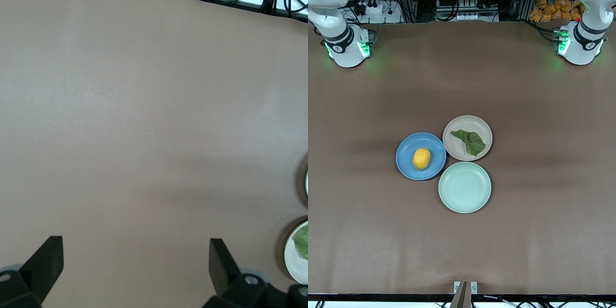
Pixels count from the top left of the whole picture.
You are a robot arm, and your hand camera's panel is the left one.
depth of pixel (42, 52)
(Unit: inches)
Approx. 23.6in.
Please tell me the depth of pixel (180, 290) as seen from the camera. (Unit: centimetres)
Approx. 67.7cm.
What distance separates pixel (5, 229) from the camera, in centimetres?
Approx. 63.4cm.
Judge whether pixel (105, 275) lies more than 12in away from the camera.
Yes.
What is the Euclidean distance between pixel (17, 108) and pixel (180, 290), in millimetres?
Approx. 641mm.
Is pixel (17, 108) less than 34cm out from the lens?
No.
